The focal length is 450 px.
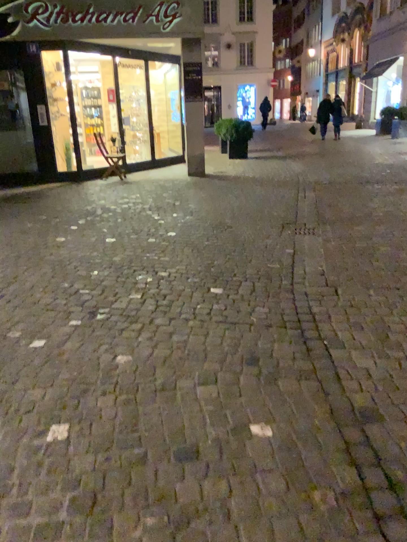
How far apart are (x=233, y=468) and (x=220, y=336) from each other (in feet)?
3.49

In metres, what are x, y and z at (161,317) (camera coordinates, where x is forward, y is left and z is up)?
(2.98, 0.28, -0.35)

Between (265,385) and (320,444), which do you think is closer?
(320,444)

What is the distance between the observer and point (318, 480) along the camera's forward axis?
1.66 meters

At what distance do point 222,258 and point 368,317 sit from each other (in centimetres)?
157

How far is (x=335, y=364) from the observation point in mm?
2430

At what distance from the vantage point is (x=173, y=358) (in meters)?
2.49

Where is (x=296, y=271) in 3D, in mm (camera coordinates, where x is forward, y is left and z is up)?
(3803, -799, -51)

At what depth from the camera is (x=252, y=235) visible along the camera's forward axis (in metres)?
4.86

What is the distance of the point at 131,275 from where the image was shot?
3744 millimetres

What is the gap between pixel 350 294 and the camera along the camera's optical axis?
3297mm

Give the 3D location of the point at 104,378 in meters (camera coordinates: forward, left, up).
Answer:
(2.29, 0.50, -0.58)

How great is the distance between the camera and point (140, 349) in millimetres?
2574

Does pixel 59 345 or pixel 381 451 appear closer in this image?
pixel 381 451

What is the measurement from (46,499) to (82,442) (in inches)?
11.7

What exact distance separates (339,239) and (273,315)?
6.15 ft

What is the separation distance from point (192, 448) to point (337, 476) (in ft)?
1.85

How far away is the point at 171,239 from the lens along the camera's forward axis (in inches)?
187

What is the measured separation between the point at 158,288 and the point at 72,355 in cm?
110

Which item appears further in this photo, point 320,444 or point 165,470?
point 320,444

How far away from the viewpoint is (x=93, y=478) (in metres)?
1.67

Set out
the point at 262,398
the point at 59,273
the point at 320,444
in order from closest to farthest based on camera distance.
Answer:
the point at 320,444
the point at 262,398
the point at 59,273

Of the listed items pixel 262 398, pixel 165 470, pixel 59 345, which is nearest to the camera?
pixel 165 470
